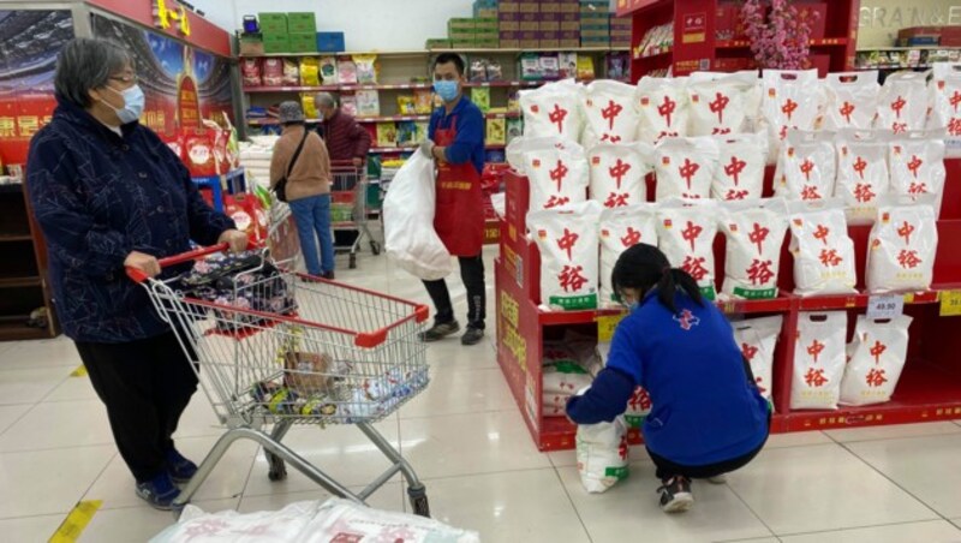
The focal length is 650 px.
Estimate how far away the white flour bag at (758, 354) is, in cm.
281.1
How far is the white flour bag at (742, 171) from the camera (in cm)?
280.9
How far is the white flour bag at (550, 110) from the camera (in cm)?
289.1
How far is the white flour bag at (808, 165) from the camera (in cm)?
284.2
